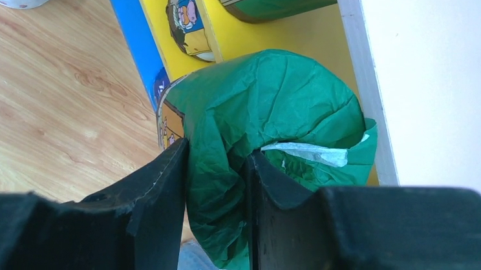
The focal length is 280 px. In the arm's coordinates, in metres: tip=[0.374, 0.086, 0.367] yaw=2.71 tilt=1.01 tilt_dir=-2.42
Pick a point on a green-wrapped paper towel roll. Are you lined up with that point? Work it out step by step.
Green-wrapped paper towel roll: at (264, 101)
Spot straight below the gripper: (106, 126)
Offset right in the picture ≈ 0.005 m
Offset up in the picture ≈ 0.022 m
Picture right, in the arm's axes = (cos(yaw), sin(yaw)) = (cos(2.71), sin(2.71)) = (-0.908, 0.418)
Picture up, in the arm's axes = (-sin(yaw), cos(yaw)) = (-0.418, -0.908)
Move = offset right * picture right + offset up * picture up = 0.005 * (-0.908, 0.418) + 0.022 * (-0.418, -0.908) = (-0.014, -0.018) m
New position = tip + move = (0.374, 0.086) + (-0.014, -0.018) = (0.360, 0.068) m
Distance to move = sqrt((-0.014)^2 + (-0.018)^2) = 0.023 m
Lined up (within 0.02 m)? 0.023 >= 0.02, so no
